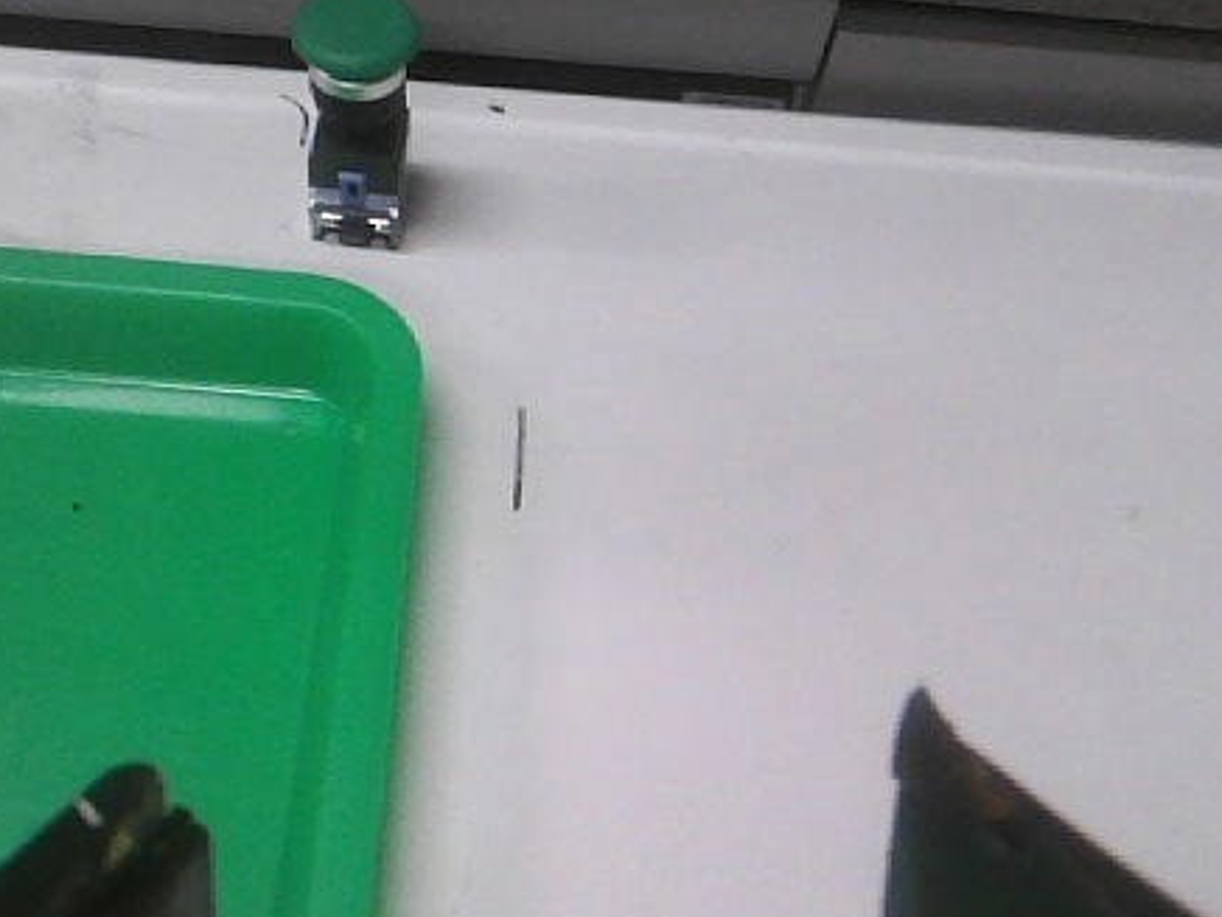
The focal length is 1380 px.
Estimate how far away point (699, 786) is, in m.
0.357
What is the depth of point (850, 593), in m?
0.396
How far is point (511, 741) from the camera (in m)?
0.360
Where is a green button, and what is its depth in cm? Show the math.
Pixel: (357, 32)
Edge pixels: (298, 13), (415, 52)
Apparent size = √((415 − 298)² + (52 − 13)²) = 123 px
True size ≈ 3.7 cm
Depth = focal length × true size ÷ apparent size = 1380 × 3.7 ÷ 123 = 41.5 cm
